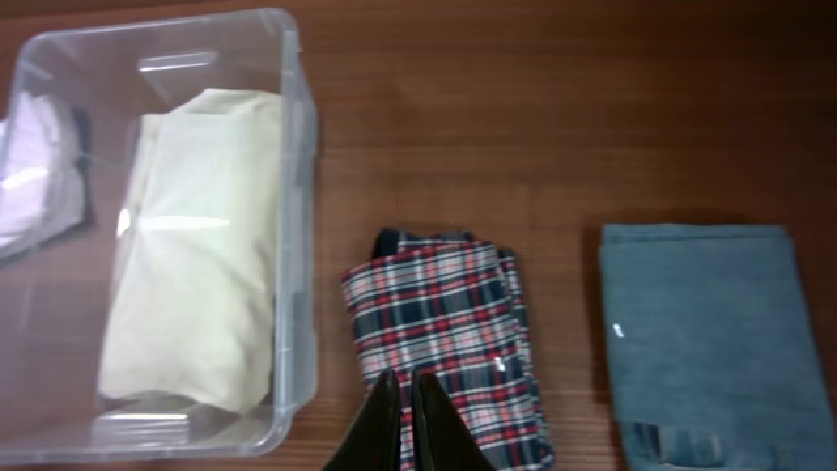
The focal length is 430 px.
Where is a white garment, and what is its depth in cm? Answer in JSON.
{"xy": [190, 322], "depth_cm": 40.6}
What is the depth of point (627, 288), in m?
0.409
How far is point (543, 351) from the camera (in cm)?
43.0
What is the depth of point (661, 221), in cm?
45.5
